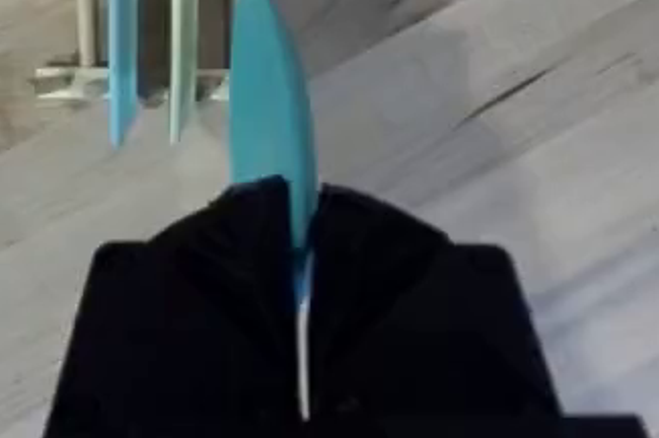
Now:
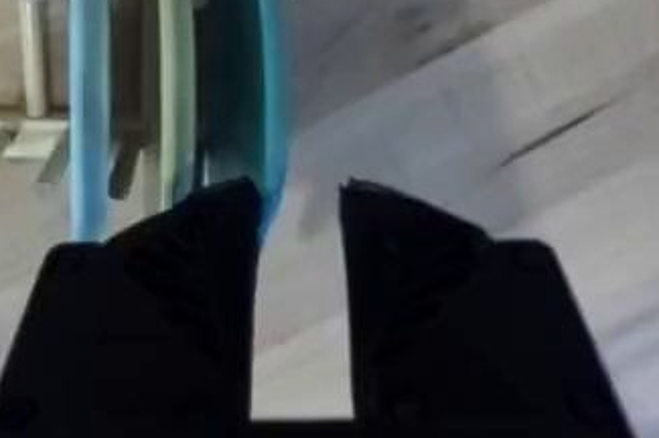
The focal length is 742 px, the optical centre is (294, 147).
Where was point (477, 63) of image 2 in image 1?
[440, 33]
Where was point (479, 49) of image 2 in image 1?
[440, 21]
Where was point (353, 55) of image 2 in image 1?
[340, 24]
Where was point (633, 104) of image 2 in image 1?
[575, 66]
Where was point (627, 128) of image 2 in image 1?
[572, 87]
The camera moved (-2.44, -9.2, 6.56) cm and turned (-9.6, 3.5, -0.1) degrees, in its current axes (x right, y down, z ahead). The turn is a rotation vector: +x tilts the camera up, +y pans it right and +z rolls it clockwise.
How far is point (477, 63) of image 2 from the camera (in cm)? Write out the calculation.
Same point in image 1: (440, 33)
Lens distortion: small
Without the rotation = (440, 33) rotated by (9.6, -3.5, 0.1) degrees = (399, -97)
Shift in y = -97 - 63 = -160 px
Pixels from centre = -97 - 147 = -244 px
Depth = (focal length * move down - pixels from centre * move ahead) / shift = (742 * (-9.2) - (-244) * 6.56) / (-160) = (-6826.4 - (-1600.64)) / (-160) = -5225.76 / (-160) = 32.7 cm
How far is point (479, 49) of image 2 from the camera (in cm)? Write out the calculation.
Same point in image 1: (440, 21)
Lens distortion: small
Without the rotation = (440, 21) rotated by (9.6, -3.5, 0.1) degrees = (399, -110)
Shift in y = -110 - 49 = -159 px
Pixels from centre = -110 - 147 = -257 px
Depth = (focal length * move down - pixels from centre * move ahead) / shift = (742 * (-9.2) - (-257) * 6.56) / (-159) = (-6826.4 - (-1685.92)) / (-159) = -5140.48 / (-159) = 32.3 cm
